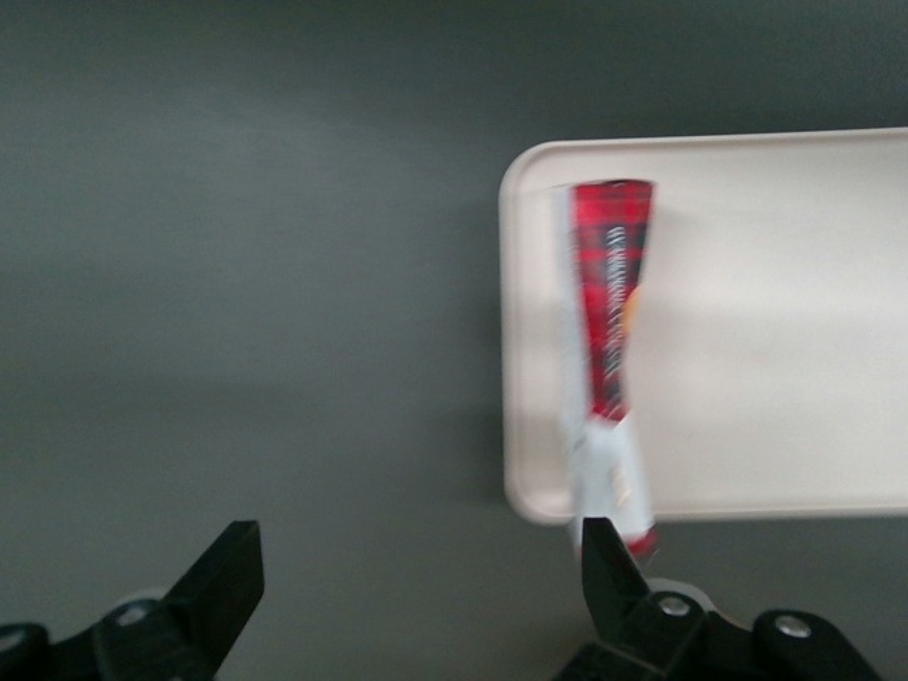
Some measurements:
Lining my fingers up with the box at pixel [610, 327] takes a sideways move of 9 centimeters right.
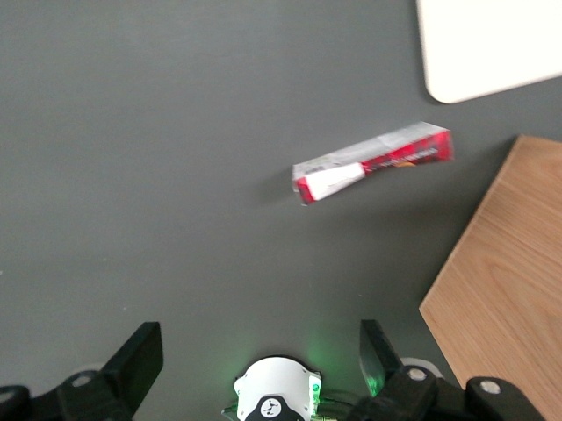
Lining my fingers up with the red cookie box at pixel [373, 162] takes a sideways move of 13 centimeters right.
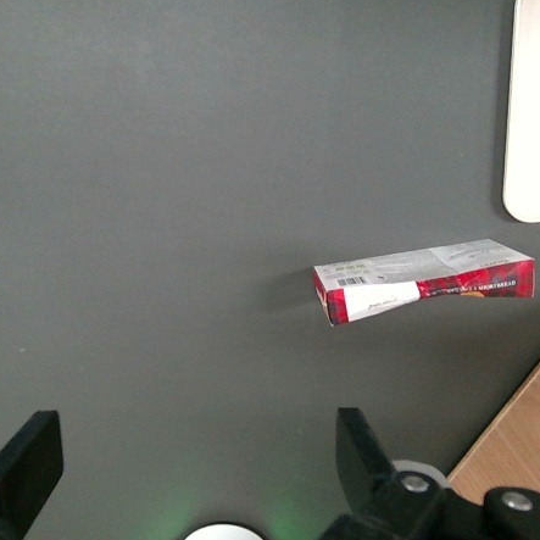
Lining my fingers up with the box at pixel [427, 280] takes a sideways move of 21 centimeters right.
